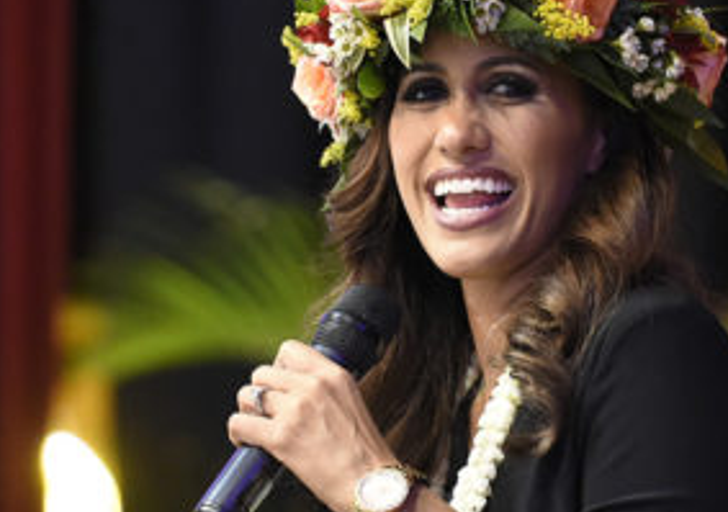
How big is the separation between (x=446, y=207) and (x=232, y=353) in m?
3.94

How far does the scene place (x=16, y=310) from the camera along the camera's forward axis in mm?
8372

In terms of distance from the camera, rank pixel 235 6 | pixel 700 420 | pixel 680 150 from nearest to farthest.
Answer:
pixel 700 420 → pixel 680 150 → pixel 235 6

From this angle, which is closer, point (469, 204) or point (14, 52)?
point (469, 204)

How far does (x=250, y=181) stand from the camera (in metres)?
8.23

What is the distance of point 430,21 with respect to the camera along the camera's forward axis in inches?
129

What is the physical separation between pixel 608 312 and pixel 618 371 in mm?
113

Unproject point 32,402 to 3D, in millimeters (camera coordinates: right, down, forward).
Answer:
(-655, 289, 8379)

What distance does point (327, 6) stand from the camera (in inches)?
135

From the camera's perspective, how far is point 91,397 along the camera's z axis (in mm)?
8543

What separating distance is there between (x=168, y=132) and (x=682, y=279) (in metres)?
5.22

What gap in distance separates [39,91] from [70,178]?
27 cm

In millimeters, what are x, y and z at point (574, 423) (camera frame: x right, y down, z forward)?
(150, 119, 3012)

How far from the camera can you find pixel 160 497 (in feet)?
26.8

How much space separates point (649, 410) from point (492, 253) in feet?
1.21

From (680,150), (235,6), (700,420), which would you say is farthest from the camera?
(235,6)

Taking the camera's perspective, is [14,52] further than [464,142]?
Yes

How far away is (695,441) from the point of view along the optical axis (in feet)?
9.27

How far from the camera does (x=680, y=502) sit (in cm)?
278

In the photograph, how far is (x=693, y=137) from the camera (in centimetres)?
331

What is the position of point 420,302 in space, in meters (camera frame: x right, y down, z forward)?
(0.05, 0.04, 3.59)

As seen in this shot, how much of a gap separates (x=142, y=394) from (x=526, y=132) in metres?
5.21

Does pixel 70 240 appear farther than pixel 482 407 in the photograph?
Yes
